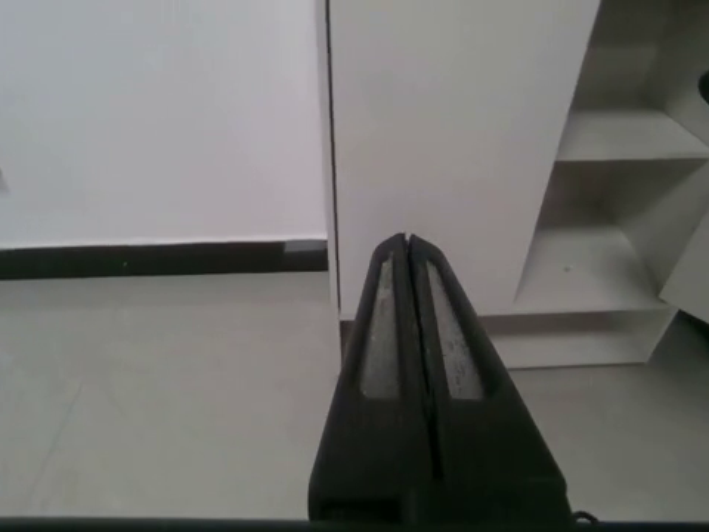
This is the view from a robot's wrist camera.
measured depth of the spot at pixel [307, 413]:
0.63 m
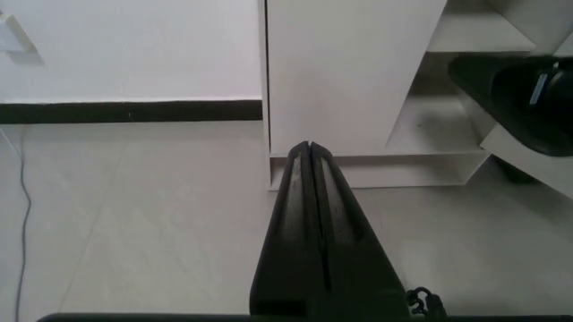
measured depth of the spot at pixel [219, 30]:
0.60 m
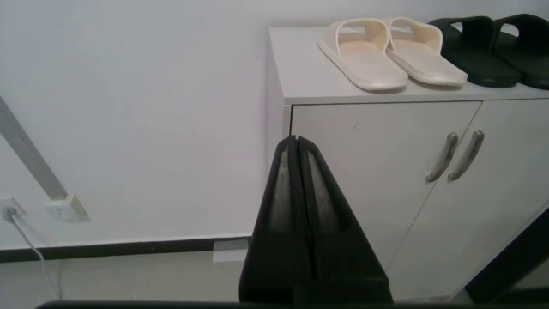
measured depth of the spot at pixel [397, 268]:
0.58 m
